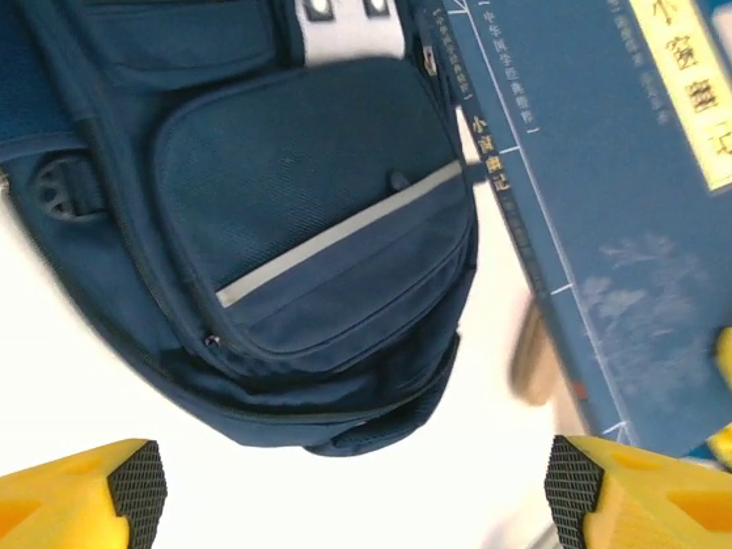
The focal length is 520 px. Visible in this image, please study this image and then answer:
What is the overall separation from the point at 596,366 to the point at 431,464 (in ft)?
1.123

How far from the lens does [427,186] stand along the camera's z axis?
375 millimetres

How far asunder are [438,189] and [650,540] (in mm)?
332

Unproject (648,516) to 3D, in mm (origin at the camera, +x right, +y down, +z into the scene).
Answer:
(35, 30, 65)

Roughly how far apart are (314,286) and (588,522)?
23.7 centimetres

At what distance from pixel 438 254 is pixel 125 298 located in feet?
0.709

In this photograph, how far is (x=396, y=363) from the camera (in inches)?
14.29

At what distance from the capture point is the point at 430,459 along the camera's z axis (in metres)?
0.485

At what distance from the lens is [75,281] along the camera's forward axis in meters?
0.243

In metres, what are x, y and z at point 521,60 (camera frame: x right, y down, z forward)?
(0.055, -0.076, 0.184)

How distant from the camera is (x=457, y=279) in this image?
1.342 feet

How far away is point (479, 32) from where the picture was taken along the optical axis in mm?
179

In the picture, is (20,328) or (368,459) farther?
(368,459)

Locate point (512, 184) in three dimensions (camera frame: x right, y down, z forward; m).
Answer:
(0.050, -0.031, 0.176)

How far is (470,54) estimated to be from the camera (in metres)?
0.176

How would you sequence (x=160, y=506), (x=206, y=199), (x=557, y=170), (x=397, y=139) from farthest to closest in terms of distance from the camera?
(x=397, y=139), (x=206, y=199), (x=557, y=170), (x=160, y=506)

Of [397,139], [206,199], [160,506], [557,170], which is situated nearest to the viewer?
[160,506]

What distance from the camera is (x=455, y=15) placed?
17.6cm

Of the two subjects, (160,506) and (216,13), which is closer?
(160,506)

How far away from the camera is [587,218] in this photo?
0.604 feet

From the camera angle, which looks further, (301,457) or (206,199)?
(301,457)

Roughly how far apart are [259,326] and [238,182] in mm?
80

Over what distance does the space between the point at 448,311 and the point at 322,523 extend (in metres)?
0.184
